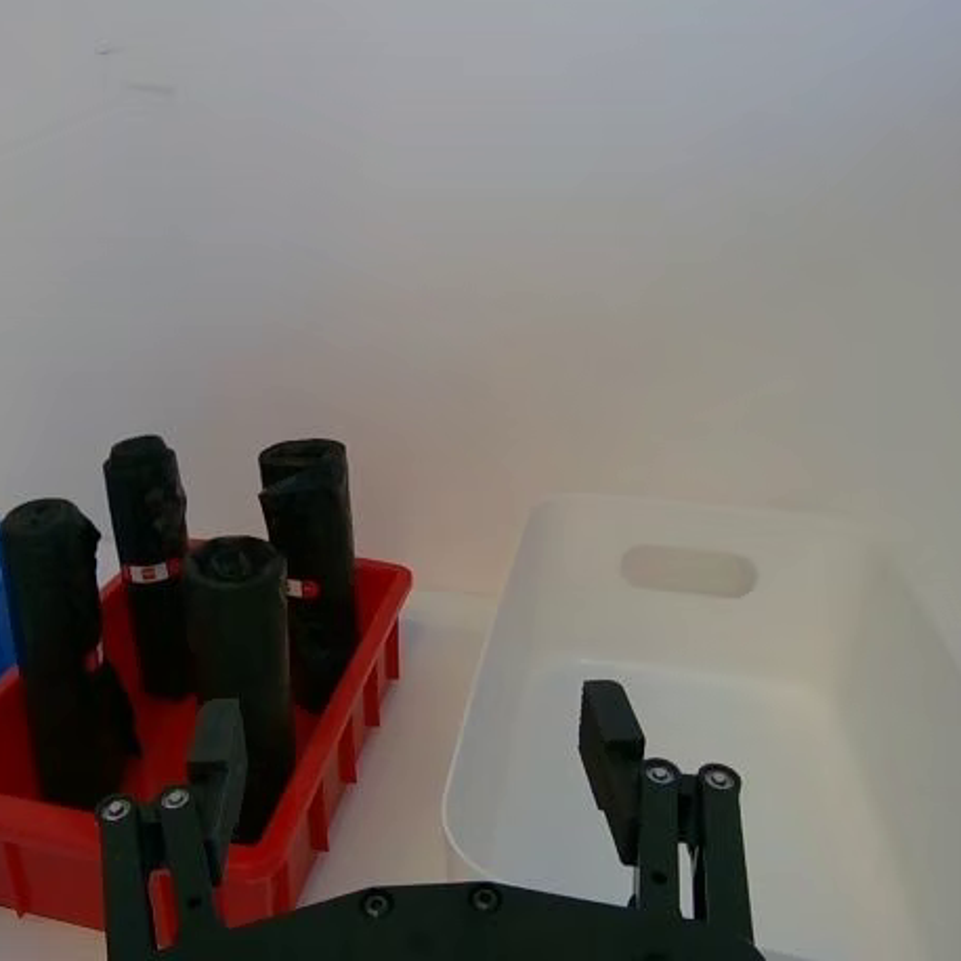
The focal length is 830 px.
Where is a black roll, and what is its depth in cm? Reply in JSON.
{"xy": [82, 724], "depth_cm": 39.7}
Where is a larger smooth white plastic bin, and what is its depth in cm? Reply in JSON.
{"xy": [771, 647], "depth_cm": 49.5}
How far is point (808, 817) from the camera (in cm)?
40.9
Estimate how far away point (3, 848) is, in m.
0.344
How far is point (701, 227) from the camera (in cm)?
48.4
